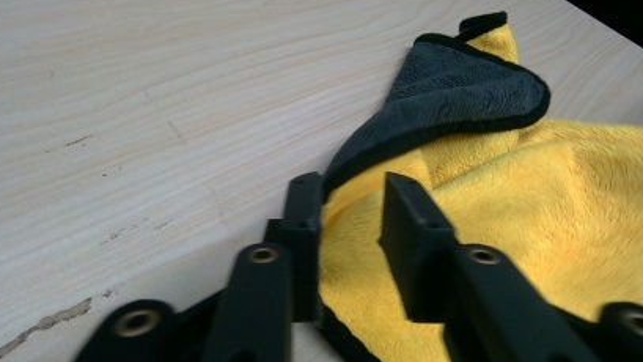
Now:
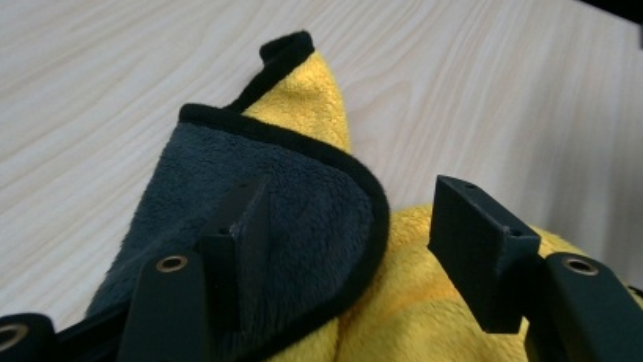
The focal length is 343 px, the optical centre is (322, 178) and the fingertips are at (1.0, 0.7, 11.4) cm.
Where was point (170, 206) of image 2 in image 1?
[420, 74]
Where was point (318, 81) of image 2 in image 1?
[506, 39]
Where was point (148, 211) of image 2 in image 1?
[406, 74]
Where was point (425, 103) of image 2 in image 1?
[555, 88]
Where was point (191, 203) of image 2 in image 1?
[433, 74]
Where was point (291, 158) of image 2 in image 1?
[493, 65]
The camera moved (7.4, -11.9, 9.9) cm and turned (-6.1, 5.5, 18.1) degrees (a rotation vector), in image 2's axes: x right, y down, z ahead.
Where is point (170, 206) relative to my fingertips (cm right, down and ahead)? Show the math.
Same point in image 1: (420, 74)
Lens distortion: small
With the camera's turn undone = (420, 74) rotated by (6.1, -5.5, -18.1) degrees = (346, 14)
Parallax in y = 14 − 206 = -192 px
Pixels from centre = 14 − 178 = -164 px
Depth = (focal length × move down − pixels from centre × move ahead) / parallax = (343 × (-11.9) − (-164) × 9.9) / (-192) = (-4081.7 − (-1623.6)) / (-192) = -2458.1 / (-192) = 12.8 cm
Right of the camera = (x − centre x) × depth / focal length = (170 − 322) × 12.8 / 343 = -5.7 cm
Down from the camera = (y − centre y) × depth / focal length = (206 − 178) × 12.8 / 343 = 1.0 cm
From the fingertips = (right, down, depth) − fingertips = (-5.7, 1.0, 12.8) − (1.0, 0.7, 11.4) = (-6.7, 0.3, 1.4) cm
If I closed now, would that point be between the fingertips? no
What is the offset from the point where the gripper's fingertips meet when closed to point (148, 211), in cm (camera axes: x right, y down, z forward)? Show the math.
Same point in image 1: (406, 74)
Lens distortion: small
With the camera's turn undone = (406, 74) rotated by (6.1, -5.5, -18.1) degrees = (332, 18)
Parallax in y = 18 − 211 = -193 px
Pixels from centre = 18 − 178 = -160 px
Depth = (focal length × move down − pixels from centre × move ahead) / parallax = (343 × (-11.9) − (-160) × 9.9) / (-193) = (-4081.7 − (-1584)) / (-193) = -2497.7 / (-193) = 12.9 cm
Right of the camera = (x − centre x) × depth / focal length = (148 − 322) × 12.9 / 343 = -6.5 cm
Down from the camera = (y − centre y) × depth / focal length = (211 − 178) × 12.9 / 343 = 1.2 cm
From the fingertips = (right, down, depth) − fingertips = (-6.5, 1.2, 12.9) − (1.0, 0.7, 11.4) = (-7.5, 0.5, 1.5) cm
If I closed now, would that point be between the fingertips? no
